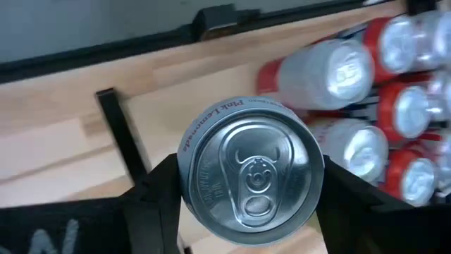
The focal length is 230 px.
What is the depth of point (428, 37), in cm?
24.8
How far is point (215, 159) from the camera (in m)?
0.086
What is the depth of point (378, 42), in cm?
22.0
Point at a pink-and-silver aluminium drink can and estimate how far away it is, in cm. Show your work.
Position in the image: (249, 156)
Edge pixels: (199, 221), (300, 121)
Apparent size = sqrt((300 - 199)^2 + (221 - 121)^2) = 142 px
Actual size ≈ 5.4 cm
Distance from the camera = focal length * actual size / apparent size = 230 * 5.4 / 142 = 8.7 cm
